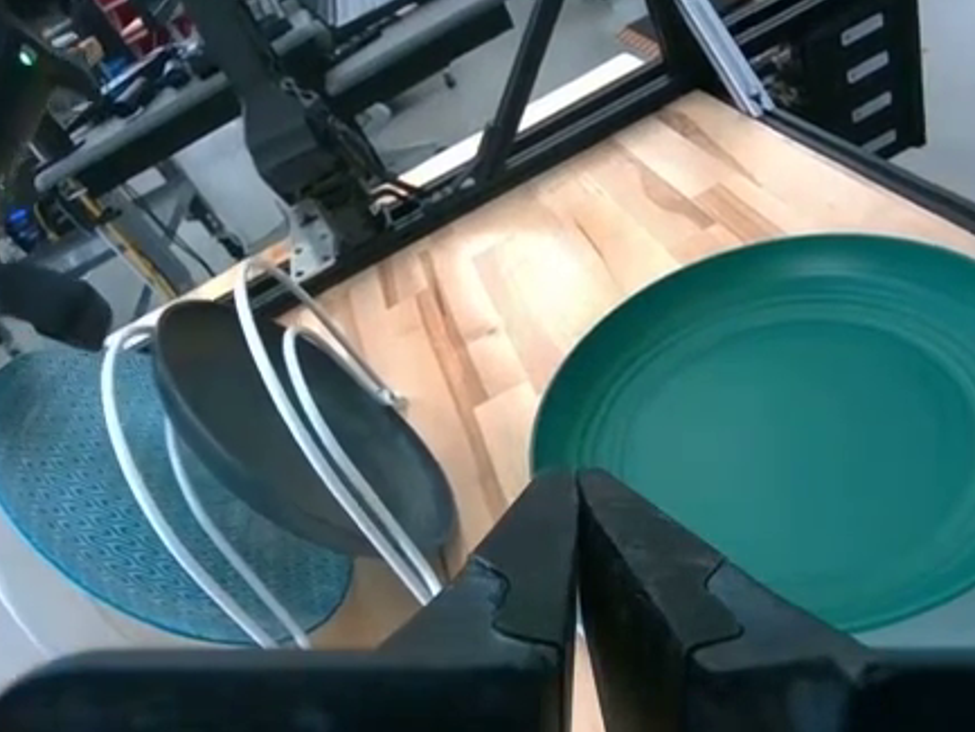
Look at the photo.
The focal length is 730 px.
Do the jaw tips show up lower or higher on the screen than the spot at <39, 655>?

In the photo, the jaw tips appear higher than the spot at <39, 655>.

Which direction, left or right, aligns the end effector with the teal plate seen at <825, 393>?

Pretty sure it's right.

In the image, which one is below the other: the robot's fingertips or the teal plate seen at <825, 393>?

In the image, the robot's fingertips are below the teal plate seen at <825, 393>.

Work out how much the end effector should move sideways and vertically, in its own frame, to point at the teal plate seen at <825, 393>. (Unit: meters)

It's 0.16 m right and 0.09 m down in the gripper's frame.

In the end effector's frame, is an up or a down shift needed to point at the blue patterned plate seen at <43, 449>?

It's down in the gripper's frame.

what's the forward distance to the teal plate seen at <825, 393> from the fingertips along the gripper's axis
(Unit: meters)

0.26 m from the fingertips.

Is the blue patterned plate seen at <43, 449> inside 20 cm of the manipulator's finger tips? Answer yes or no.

No

